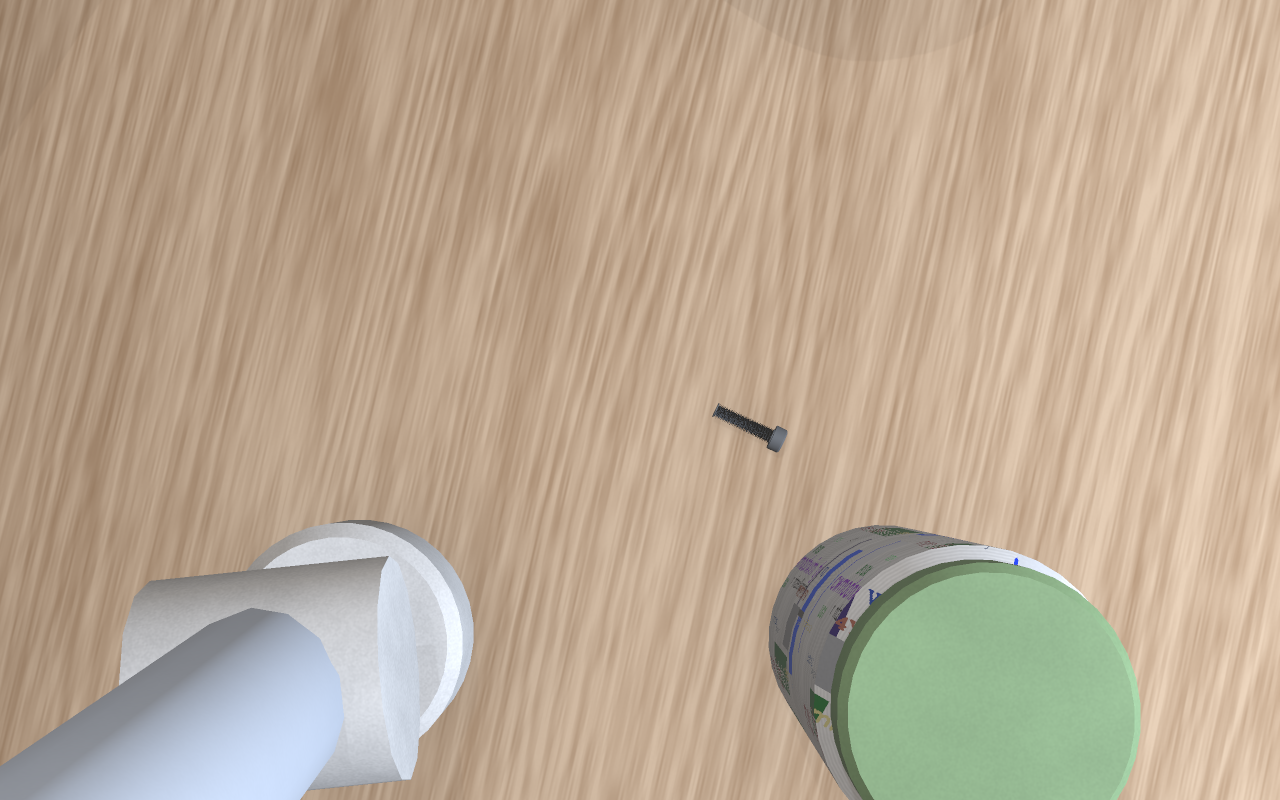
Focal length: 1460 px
- What's the z-distance of the jar @ (952, 672) from the camera?
- 30.9 cm
- Distance from camera to the bolt @ (753, 427): does it exceed 30 cm? Reply YES or NO.
- YES
- How far is the spot at (467, 663) located from the spot at (1076, 687)?
- 19.8 cm
- distance camera the spot at (302, 360)
- 45.8 cm
- Depth to the spot at (975, 564), please.
- 31.2 cm
